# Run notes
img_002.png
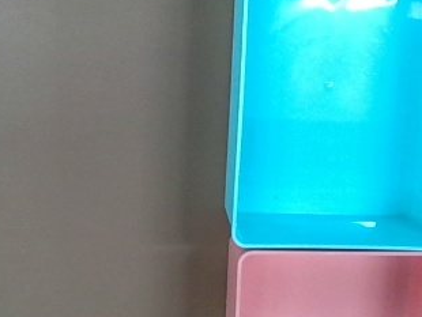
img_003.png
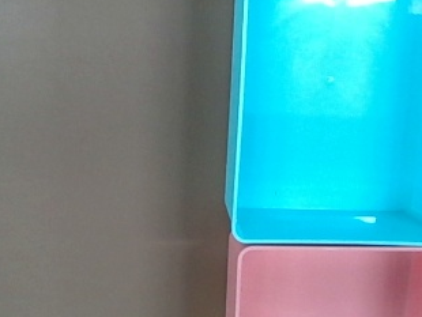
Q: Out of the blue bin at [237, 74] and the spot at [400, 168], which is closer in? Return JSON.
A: {"estimate": "blue bin at [237, 74]"}
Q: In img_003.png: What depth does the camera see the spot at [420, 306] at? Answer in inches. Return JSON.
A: {"estimate_in": 25}
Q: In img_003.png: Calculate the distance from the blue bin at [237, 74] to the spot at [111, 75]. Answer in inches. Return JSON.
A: {"estimate_in": 6}
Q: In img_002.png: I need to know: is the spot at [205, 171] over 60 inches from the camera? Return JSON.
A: {"estimate": false}
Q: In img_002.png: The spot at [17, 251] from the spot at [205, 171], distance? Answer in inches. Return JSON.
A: {"estimate_in": 9}
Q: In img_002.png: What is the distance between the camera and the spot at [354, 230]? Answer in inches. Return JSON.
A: {"estimate_in": 23}
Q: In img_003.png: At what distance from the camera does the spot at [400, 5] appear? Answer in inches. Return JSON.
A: {"estimate_in": 24}
